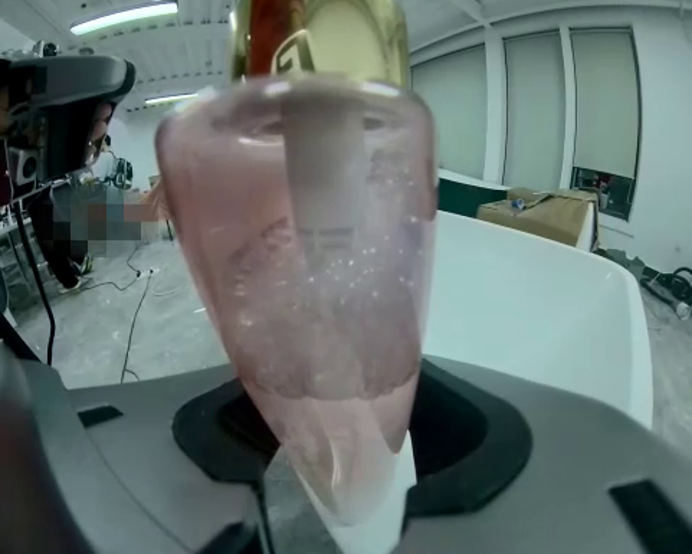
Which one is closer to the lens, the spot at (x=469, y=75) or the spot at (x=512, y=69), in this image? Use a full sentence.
In this photo, of the spot at (x=469, y=75) and the spot at (x=512, y=69), the one closer to the camera is the spot at (x=512, y=69).
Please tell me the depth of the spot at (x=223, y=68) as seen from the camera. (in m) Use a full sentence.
The distance from the camera to the spot at (x=223, y=68) is 2.83 m.
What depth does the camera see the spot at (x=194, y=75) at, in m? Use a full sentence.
The z-distance from the camera to the spot at (x=194, y=75) is 2.73 m.
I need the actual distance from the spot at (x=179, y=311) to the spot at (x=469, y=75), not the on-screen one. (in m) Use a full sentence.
The actual distance between the spot at (x=179, y=311) and the spot at (x=469, y=75) is close to 4.47 m.
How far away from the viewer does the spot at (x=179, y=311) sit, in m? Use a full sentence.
From the viewpoint of this photo, the spot at (x=179, y=311) is 1.24 m away.
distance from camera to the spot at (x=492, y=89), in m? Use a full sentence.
The distance between the lens and the spot at (x=492, y=89) is 1.93 m.
